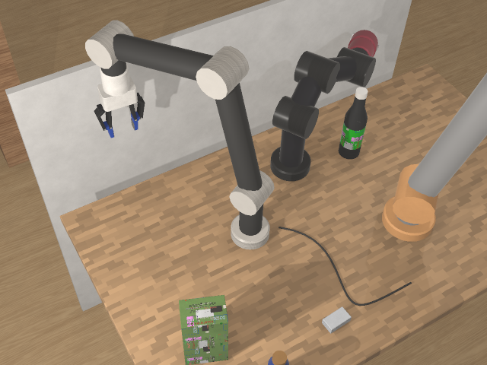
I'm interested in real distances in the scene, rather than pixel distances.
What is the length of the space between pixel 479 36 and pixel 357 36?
1763 mm

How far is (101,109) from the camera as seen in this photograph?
1566mm

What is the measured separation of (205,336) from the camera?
53.06 inches

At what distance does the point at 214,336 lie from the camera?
4.442 feet

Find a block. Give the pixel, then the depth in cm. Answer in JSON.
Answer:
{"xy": [336, 319], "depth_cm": 149.9}

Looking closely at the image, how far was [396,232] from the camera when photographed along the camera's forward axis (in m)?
1.654

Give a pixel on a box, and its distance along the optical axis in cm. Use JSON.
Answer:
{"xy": [204, 329], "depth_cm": 132.4}

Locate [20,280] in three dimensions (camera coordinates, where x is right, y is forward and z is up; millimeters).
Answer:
(-820, 2406, -359)

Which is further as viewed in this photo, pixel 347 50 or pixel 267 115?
pixel 267 115

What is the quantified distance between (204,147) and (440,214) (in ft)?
2.440

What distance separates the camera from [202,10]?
11.391 ft

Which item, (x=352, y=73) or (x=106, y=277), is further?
(x=352, y=73)

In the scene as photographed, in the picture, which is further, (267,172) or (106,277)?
(267,172)

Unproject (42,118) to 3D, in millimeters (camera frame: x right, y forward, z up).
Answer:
(-500, 1627, 160)

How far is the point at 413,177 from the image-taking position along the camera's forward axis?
156.1cm

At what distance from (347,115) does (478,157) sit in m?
0.418

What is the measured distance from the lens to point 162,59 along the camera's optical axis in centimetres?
134.2

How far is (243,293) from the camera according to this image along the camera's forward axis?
1560 millimetres

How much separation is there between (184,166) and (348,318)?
0.618m
